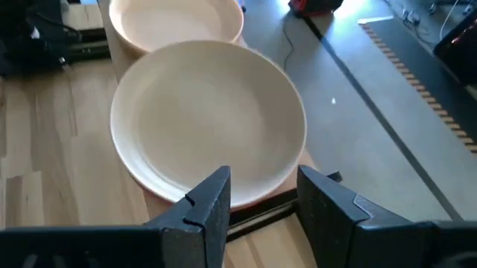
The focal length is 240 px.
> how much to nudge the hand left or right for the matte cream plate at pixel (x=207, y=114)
Left: 0.052 m.
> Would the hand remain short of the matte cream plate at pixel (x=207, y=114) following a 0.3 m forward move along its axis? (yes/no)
No.
